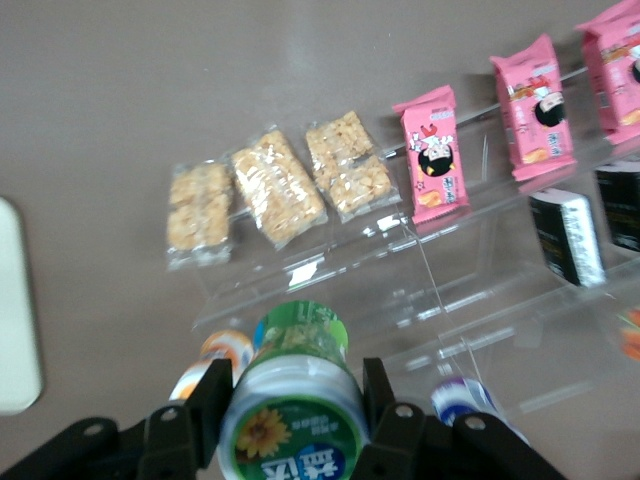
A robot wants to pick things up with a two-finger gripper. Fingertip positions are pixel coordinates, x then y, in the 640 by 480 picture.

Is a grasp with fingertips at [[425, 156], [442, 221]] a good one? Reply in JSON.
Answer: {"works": false, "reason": "finger_hits_object"}

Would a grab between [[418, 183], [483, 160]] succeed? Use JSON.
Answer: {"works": false, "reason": "finger_hits_object"}

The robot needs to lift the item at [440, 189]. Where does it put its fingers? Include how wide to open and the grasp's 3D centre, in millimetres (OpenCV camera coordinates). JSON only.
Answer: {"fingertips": [[388, 155], [465, 164]], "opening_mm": 80, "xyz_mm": [105, -83, 395]}

